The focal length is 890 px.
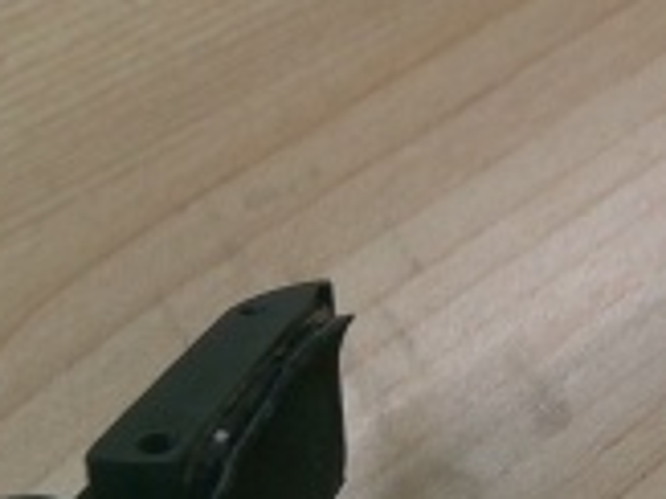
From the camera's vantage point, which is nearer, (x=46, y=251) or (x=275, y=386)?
(x=275, y=386)

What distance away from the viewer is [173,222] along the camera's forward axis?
15.1cm

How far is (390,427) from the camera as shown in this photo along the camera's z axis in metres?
0.133

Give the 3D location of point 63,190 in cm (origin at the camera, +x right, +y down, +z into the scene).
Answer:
(-4.2, -0.9, 15.7)

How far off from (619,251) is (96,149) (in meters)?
0.087

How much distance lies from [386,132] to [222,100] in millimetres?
28

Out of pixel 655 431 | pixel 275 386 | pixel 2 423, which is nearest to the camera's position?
pixel 275 386

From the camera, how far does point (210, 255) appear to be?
14.8 cm

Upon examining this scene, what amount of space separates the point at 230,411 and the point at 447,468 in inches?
2.42

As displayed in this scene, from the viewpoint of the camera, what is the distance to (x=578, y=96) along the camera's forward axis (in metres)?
0.145

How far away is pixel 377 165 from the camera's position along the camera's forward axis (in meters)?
0.148

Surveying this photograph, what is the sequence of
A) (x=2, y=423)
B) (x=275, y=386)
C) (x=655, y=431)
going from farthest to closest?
1. (x=2, y=423)
2. (x=655, y=431)
3. (x=275, y=386)

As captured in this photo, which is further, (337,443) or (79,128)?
(79,128)

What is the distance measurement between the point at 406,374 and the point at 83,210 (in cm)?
5.9

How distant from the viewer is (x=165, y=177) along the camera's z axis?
0.507 feet

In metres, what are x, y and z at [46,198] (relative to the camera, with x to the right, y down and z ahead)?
(-0.044, -0.008, 0.157)

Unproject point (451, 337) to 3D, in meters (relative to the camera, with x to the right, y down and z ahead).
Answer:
(0.018, 0.013, 0.135)

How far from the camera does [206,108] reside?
15.7cm

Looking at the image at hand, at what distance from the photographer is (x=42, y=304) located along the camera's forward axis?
0.151 meters

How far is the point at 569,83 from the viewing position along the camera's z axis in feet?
0.479

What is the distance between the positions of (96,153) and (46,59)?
0.021m

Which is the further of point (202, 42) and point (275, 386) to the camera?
point (202, 42)

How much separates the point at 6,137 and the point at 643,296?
0.352 feet
